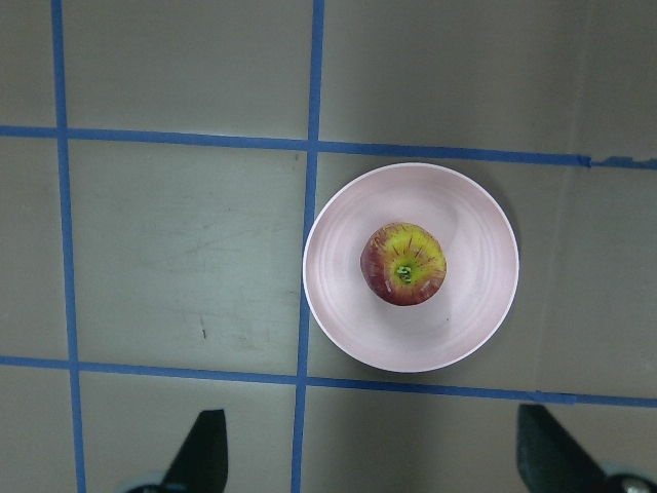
<question>Could you estimate how far the apple near (402, 265) is from the camera?</question>
<answer>393 mm</answer>
<question>Could you estimate how far the surface at (562, 437) is from the camera?</question>
<answer>124 mm</answer>
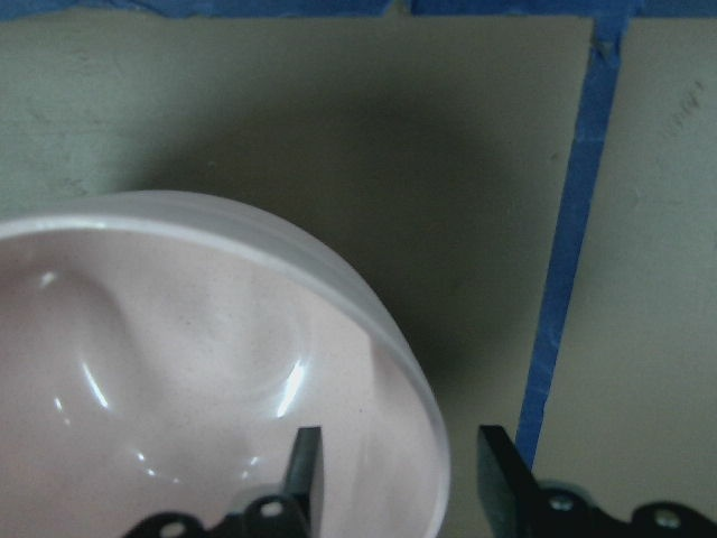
<question>Could you estimate how far the bowl near (168, 358) is from the camera?</question>
<answer>188 mm</answer>
<question>Could you estimate how far the surface at (70, 73) is from the camera?</question>
<answer>148 mm</answer>
